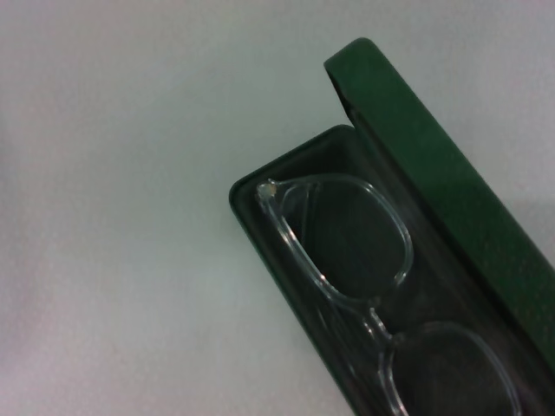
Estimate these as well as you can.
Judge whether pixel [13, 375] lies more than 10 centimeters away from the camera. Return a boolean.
True
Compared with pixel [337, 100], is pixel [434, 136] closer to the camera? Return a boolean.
True
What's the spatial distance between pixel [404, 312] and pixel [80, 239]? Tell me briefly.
Estimated: 14.1 centimeters.
